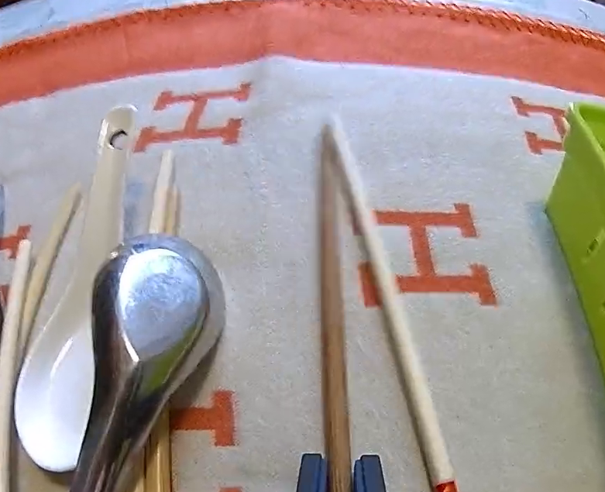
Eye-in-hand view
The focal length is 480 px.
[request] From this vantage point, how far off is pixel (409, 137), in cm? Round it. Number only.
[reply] 20
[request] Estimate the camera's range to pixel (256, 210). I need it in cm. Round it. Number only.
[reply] 17
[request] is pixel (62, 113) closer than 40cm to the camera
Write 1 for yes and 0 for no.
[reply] 1
